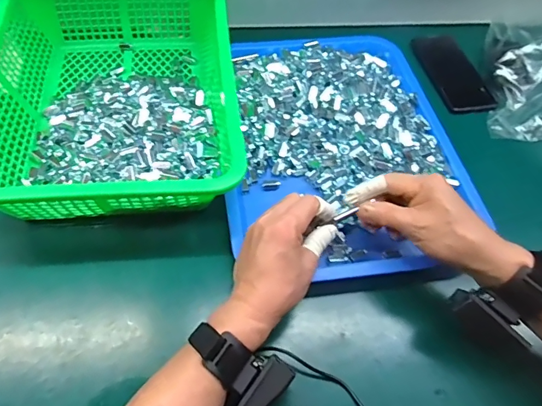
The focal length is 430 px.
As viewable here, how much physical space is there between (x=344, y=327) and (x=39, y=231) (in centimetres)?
36.4

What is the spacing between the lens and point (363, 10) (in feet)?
2.37

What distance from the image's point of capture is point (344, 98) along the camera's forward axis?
0.60m

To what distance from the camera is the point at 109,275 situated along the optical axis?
475 mm

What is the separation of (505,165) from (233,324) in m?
0.66

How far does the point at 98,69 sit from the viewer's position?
0.62 meters

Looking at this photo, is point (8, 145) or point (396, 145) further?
point (396, 145)

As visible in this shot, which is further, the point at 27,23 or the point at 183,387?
the point at 27,23

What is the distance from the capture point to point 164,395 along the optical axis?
360mm

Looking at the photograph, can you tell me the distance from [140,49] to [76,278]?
0.38 m

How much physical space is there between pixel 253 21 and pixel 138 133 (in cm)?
33.2

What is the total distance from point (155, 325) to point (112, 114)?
26.7 cm

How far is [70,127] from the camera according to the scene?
0.53m

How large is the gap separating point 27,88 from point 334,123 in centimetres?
42.5

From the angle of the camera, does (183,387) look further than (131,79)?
No

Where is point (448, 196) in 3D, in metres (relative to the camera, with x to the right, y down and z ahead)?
(0.170, -0.007, 0.434)

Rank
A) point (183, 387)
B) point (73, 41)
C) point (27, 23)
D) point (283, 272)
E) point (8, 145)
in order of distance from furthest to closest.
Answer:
1. point (73, 41)
2. point (27, 23)
3. point (8, 145)
4. point (283, 272)
5. point (183, 387)

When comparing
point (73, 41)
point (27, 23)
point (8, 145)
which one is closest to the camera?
point (8, 145)

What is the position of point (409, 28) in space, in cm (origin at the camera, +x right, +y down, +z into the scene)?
(24.7, -31.6, 77.4)

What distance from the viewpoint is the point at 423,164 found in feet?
1.83

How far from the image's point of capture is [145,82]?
1.980ft

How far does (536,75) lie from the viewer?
64.7 cm

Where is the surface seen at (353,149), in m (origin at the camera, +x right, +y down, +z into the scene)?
(0.106, -0.071, 0.569)
